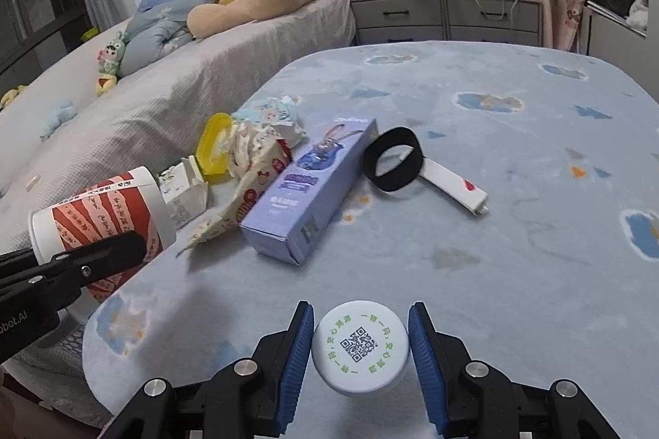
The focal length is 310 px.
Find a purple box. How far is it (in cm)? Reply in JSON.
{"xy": [295, 210], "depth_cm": 20.5}
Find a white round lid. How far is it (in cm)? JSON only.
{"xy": [359, 351], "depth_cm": 10.9}
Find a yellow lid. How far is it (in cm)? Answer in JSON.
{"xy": [211, 151], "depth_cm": 33.3}
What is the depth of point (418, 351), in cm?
10.0
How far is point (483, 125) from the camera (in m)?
0.29
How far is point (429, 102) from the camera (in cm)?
33.8
